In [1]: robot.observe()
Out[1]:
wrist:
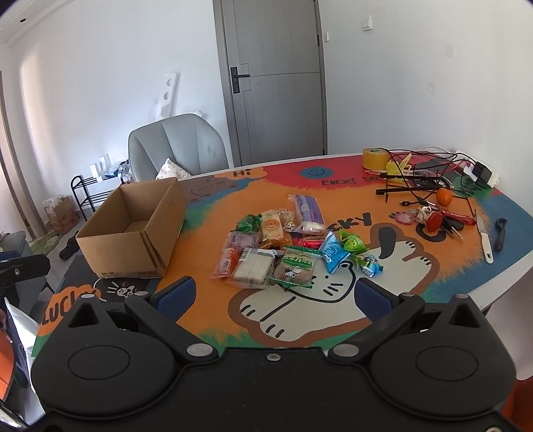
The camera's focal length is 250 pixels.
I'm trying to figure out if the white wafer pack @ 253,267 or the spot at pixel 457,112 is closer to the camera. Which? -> The white wafer pack @ 253,267, it seems.
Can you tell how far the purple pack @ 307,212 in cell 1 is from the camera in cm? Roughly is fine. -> I'd say 46cm.
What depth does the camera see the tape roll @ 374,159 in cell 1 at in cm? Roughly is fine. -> I'd estimate 67cm.
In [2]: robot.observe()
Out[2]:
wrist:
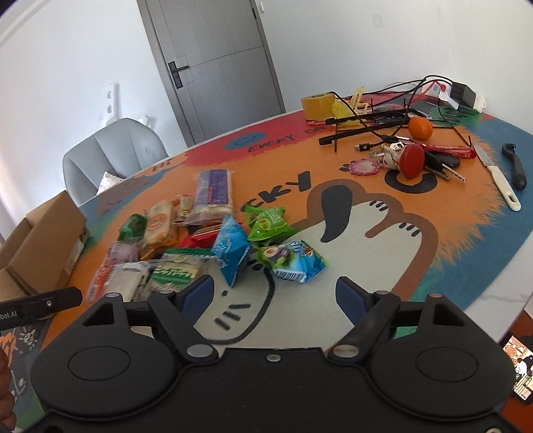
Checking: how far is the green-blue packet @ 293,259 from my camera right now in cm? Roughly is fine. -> It's about 19cm away.
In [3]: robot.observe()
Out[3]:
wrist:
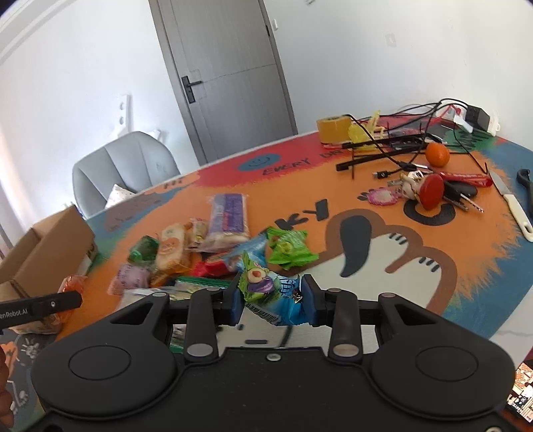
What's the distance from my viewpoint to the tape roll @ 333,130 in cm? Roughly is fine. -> Its depth is about 51cm.
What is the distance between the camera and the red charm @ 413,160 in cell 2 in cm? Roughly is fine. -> 25cm or so.
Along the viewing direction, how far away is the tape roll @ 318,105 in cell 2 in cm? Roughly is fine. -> Around 50cm.
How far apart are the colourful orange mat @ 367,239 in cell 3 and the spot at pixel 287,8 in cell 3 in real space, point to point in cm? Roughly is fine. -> Estimated: 167cm.
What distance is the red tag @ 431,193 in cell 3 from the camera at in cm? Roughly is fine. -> Around 24cm.
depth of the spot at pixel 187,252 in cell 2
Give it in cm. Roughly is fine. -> About 23cm.
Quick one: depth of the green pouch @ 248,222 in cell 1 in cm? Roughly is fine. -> 44cm.
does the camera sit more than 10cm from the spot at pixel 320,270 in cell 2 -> Yes
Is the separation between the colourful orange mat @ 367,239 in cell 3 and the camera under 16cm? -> No
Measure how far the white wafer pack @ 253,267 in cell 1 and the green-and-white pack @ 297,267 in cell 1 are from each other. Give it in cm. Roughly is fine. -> My estimate is 6cm.
